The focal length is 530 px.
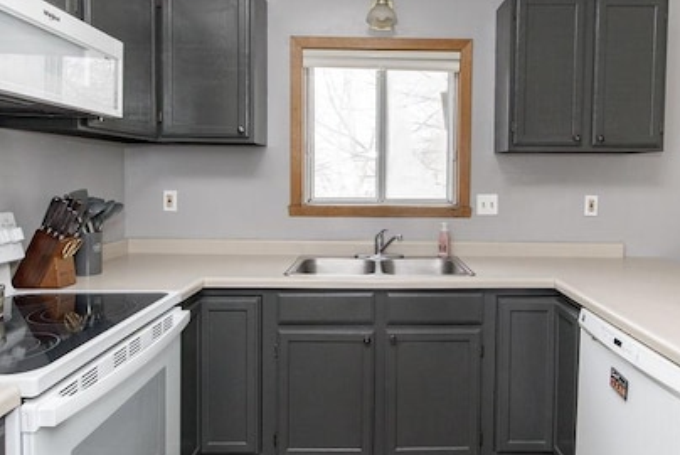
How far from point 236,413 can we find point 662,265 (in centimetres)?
211

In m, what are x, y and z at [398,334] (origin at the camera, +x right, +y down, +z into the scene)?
(0.25, 0.45, 2.27)

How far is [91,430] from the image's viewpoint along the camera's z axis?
1.37 meters

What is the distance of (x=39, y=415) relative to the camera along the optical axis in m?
1.14

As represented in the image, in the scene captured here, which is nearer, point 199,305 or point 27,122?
point 27,122

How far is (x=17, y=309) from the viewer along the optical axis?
178cm

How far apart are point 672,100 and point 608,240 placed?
820mm

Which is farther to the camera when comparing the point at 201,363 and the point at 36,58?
the point at 201,363

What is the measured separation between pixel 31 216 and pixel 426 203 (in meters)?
1.80

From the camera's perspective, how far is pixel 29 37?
1418 millimetres

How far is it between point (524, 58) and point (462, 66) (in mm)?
404

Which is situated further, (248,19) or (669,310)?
(248,19)

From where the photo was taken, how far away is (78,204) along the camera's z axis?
219 centimetres

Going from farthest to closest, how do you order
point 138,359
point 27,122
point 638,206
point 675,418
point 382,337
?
point 638,206
point 382,337
point 27,122
point 138,359
point 675,418

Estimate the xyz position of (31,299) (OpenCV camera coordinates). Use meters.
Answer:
(-1.02, 0.23, 1.91)

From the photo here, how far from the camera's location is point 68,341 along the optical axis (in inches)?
56.0

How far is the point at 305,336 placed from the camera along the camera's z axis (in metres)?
2.30

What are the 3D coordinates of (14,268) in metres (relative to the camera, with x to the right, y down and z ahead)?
(-1.19, 0.15, 2.11)

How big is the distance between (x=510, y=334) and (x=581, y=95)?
1162mm

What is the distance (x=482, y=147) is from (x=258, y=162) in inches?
47.0

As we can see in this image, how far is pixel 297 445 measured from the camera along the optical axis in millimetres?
2343

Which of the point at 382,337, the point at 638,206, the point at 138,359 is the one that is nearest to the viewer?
the point at 138,359

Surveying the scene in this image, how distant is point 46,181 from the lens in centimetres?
228
